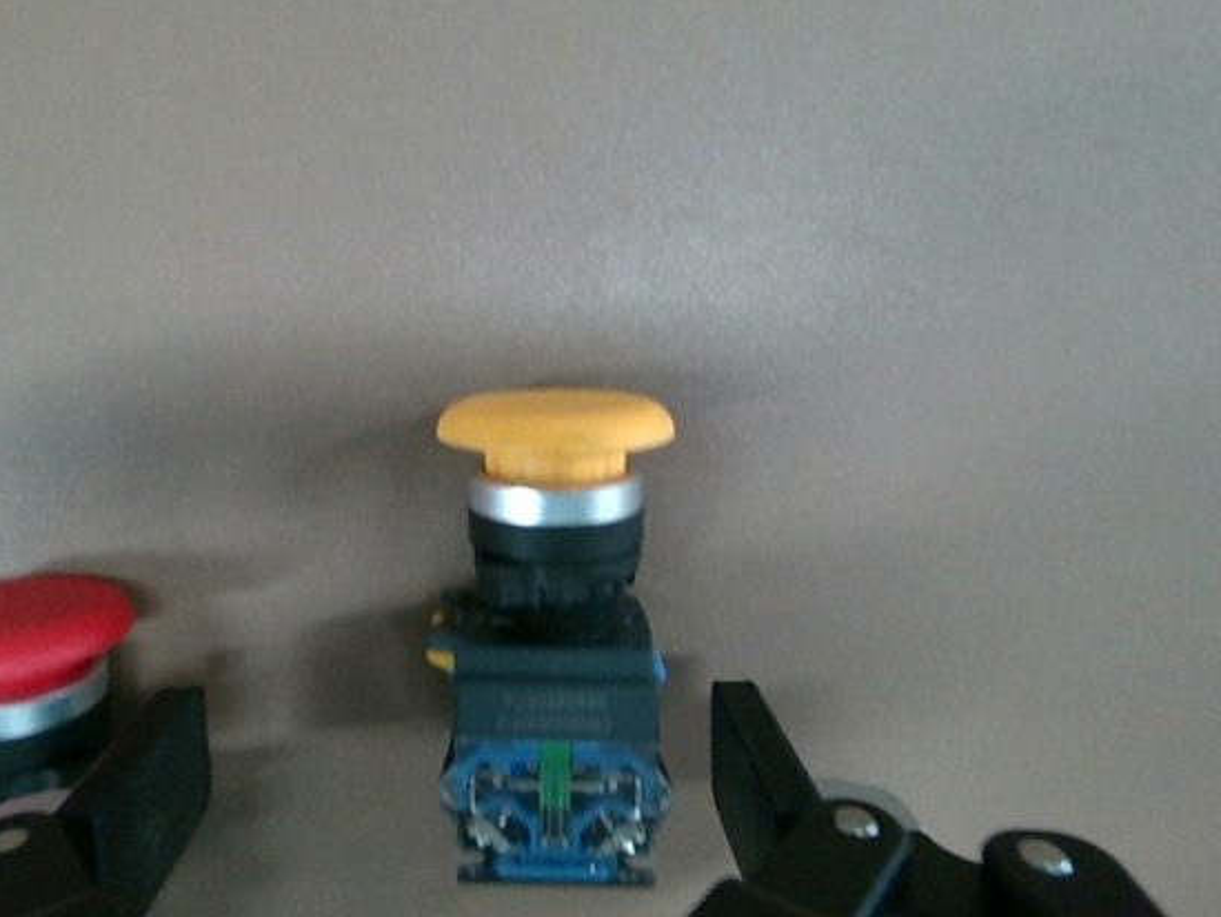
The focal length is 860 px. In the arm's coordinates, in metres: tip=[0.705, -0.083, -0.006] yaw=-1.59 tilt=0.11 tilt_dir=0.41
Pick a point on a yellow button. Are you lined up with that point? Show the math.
Yellow button: at (542, 438)
Spot straight below the gripper: (459, 700)
Gap right in the image ≈ 0.017 m
Gap up in the image ≈ 0.052 m
Image right, in the arm's axes = (cos(yaw), sin(yaw)) = (cos(-1.59), sin(-1.59)) = (-0.019, -1.000)
Image up, in the arm's axes = (-sin(yaw), cos(yaw)) = (1.000, -0.019)
Move = gap right × image right + gap up × image up = 0.017 × (-0.019, -1.000) + 0.052 × (1.000, -0.019) = (0.052, -0.018) m
New position = tip + move = (0.705, -0.083) + (0.052, -0.018) = (0.757, -0.101) m
Length of the move = √(0.052² + (-0.018)²) = 0.055 m
Lined up (within 0.02 m)? 0.055 ≥ 0.02, so no
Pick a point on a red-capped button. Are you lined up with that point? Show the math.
Red-capped button: at (1, 640)
Spot straight below the gripper: (459, 700)
Gap right in the image ≈ -0.074 m
Gap up in the image ≈ 0.020 m
Image right, in the arm's axes = (cos(yaw), sin(yaw)) = (cos(-1.59), sin(-1.59)) = (-0.019, -1.000)
Image up, in the arm's axes = (-sin(yaw), cos(yaw)) = (1.000, -0.019)
Move = gap right × image right + gap up × image up = -0.074 × (-0.019, -1.000) + 0.020 × (1.000, -0.019) = (0.021, 0.074) m
New position = tip + move = (0.705, -0.083) + (0.021, 0.074) = (0.726, -0.009) m
Length of the move = √(0.021² + 0.074²) = 0.077 m
Lined up (within 0.02 m)? 0.077 ≥ 0.02, so no
